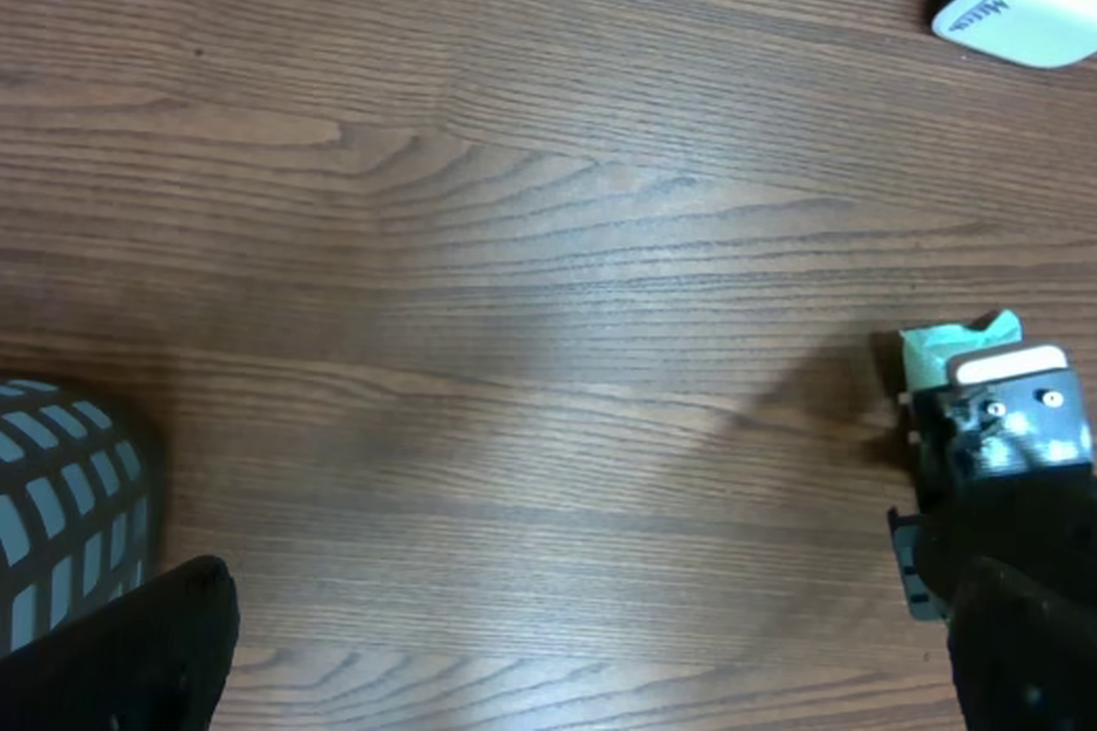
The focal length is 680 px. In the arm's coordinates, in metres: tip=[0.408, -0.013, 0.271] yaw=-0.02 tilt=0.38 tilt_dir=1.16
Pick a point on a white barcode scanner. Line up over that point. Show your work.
White barcode scanner: pixel (1043, 21)
Spot straight below the gripper: (504, 364)
Offset right in the picture ~ 0.268 m
Offset up in the picture ~ 0.179 m
Picture right, in the arm's axes = (cos(yaw), sin(yaw)) = (cos(-0.02), sin(-0.02)) = (1.000, -0.020)
Picture up, in the arm's axes = (-sin(yaw), cos(yaw)) = (0.020, 1.000)
Move = offset right * picture right + offset up * picture up = 0.268 * (1.000, -0.020) + 0.179 * (0.020, 1.000) = (0.272, 0.174) m
New position = tip + move = (0.408, -0.013) + (0.272, 0.174) = (0.680, 0.161) m
Distance to move = sqrt(0.272**2 + 0.174**2) = 0.323 m
Lined up to begin with (within 0.02 m)? 0.323 >= 0.02, so no
